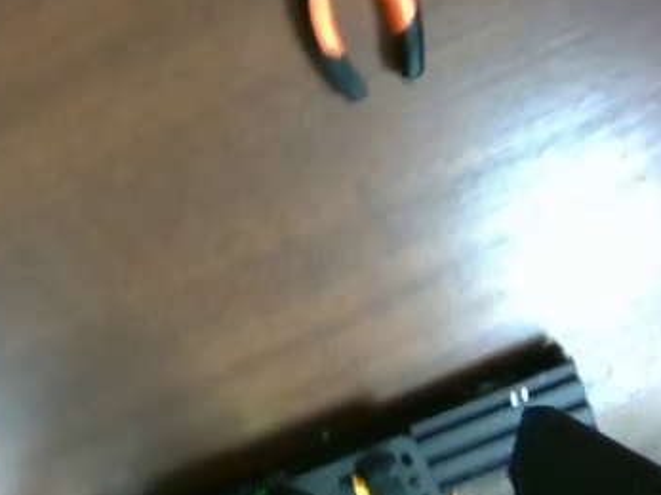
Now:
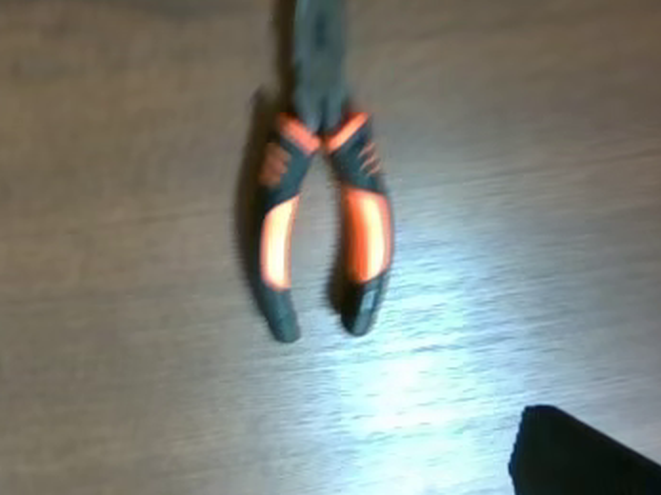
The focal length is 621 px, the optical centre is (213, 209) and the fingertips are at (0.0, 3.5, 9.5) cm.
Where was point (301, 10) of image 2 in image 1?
out of view
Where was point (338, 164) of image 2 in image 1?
out of view
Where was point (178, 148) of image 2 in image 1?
out of view
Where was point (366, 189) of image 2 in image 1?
out of view
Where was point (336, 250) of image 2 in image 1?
[377, 15]
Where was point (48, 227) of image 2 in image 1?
[158, 71]
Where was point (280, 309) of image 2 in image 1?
[345, 76]
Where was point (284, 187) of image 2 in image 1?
out of view
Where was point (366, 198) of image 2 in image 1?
out of view
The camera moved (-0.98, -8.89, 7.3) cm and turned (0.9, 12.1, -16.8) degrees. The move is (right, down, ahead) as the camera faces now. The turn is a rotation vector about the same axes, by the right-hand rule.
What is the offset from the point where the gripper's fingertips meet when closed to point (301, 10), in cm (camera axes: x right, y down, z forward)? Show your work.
Same point in image 1: out of view, so can't triangulate
Depth by eye ≈ 20.9 cm
Right of the camera = (x − centre x) × depth ÷ focal length = (301 − 213) × 20.9 ÷ 621 = 3.0 cm
Down from the camera = (y − centre y) × depth ÷ focal length = (10 − 209) × 20.9 ÷ 621 = -6.7 cm
Offset = (right, down, depth) − fingertips = (3.0, -6.7, 20.9) − (0.0, 3.5, 9.5) = (3.0, -10.2, 11.4) cm
Would closing now pinch that exact spot? no
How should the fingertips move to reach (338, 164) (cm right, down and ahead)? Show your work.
Same point in image 1: out of view, so can't triangulate
Depth by eye ≈ 22.6 cm
Right of the camera = (x − centre x) × depth ÷ focal length = (338 − 213) × 22.6 ÷ 621 = 4.5 cm
Down from the camera = (y − centre y) × depth ÷ focal length = (164 − 209) × 22.6 ÷ 621 = -1.6 cm
Offset = (right, down, depth) − fingertips = (4.5, -1.6, 22.6) − (0.0, 3.5, 9.5) = (4.5, -5.1, 13.1) cm
Would closing now pinch that exact spot? no
